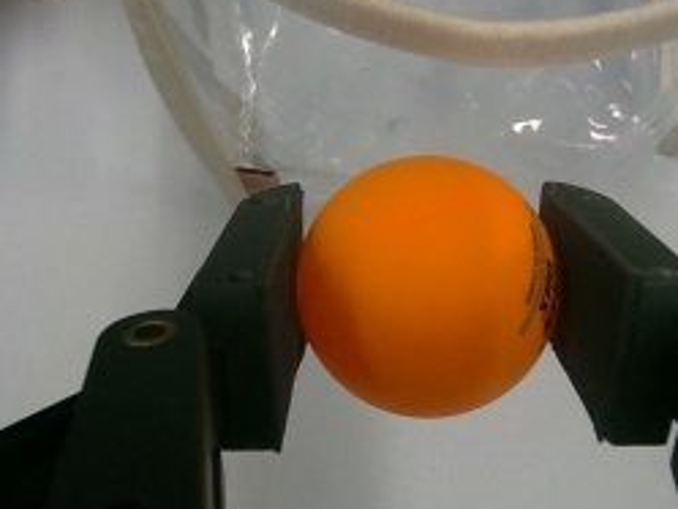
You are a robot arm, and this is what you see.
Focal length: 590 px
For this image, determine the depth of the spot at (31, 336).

31.5 cm

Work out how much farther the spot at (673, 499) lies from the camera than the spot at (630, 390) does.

18.3 cm

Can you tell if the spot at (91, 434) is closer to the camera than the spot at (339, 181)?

yes

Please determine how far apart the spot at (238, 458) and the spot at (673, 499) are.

20.4 cm

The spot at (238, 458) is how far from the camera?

29.0 cm

